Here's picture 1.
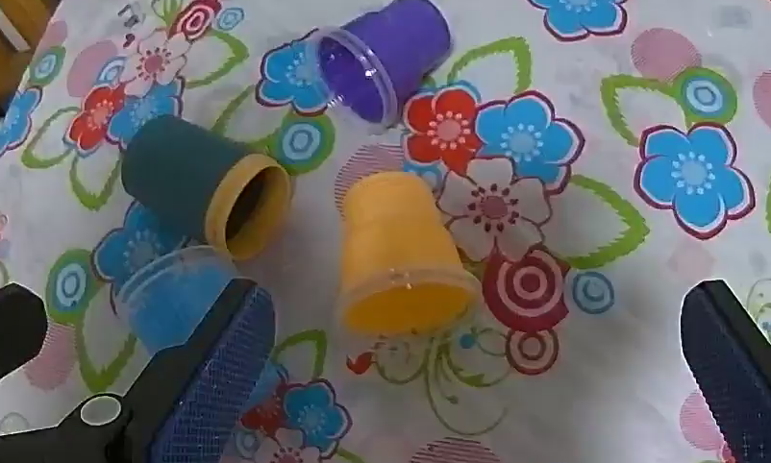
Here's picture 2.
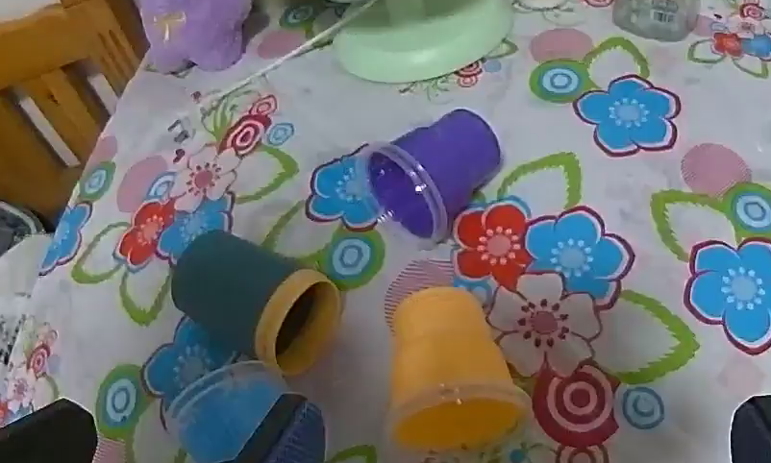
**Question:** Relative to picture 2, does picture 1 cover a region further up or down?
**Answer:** down

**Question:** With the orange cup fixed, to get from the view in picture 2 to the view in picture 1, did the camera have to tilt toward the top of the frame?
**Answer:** no

